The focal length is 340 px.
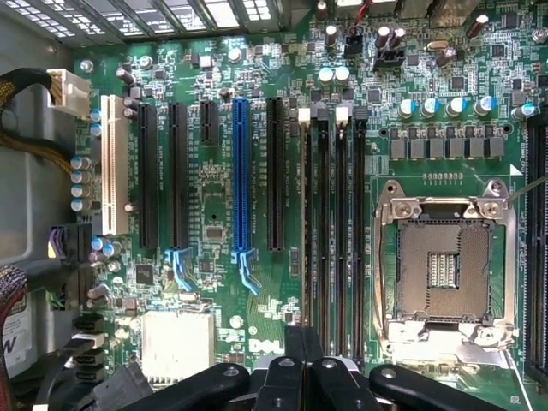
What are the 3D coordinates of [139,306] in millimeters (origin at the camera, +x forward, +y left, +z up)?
(221, 89, -64)

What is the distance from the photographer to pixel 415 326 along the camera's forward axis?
19.3 centimetres

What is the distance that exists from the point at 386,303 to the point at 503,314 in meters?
0.064

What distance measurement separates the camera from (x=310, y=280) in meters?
0.203

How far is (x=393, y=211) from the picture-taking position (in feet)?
0.629

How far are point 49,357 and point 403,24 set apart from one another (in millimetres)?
302

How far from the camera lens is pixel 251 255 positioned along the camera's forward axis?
0.205m

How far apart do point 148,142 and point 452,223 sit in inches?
7.33

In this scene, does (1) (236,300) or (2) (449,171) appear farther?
(1) (236,300)

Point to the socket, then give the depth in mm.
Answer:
(445,269), 193 mm

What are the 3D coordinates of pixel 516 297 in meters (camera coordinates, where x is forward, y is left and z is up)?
(0.187, -0.137, -0.050)

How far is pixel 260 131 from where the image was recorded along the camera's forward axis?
0.207m

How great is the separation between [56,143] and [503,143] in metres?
0.268

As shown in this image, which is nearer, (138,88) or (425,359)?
(425,359)

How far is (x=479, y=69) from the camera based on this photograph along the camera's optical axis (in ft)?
0.617

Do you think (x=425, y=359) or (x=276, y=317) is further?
(x=276, y=317)

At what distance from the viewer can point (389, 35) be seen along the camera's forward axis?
18.7cm

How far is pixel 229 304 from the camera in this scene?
21.2 centimetres
